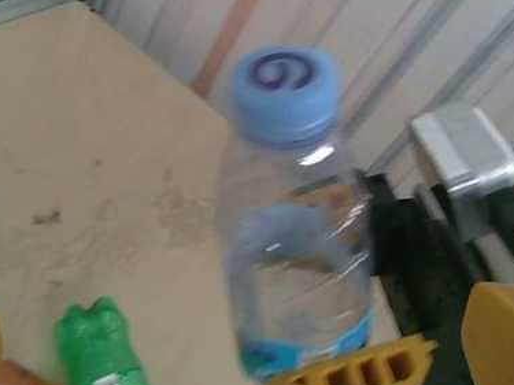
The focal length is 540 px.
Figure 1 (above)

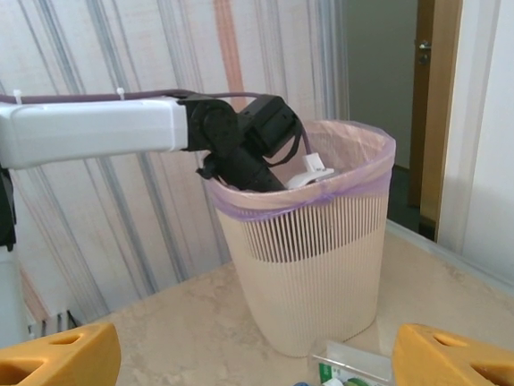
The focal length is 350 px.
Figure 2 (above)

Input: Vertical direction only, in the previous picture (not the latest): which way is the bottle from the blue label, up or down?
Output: up
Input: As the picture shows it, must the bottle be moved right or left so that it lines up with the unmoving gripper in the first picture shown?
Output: left
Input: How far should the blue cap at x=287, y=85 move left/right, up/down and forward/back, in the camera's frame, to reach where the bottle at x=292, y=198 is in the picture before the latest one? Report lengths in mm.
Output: right: 4 mm; down: 35 mm; forward: 16 mm
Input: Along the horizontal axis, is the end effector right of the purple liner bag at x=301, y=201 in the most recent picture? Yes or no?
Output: no
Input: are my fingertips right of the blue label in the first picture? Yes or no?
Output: no
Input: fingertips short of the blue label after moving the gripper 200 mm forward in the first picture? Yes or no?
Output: no
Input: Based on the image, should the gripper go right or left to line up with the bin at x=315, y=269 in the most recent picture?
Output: right
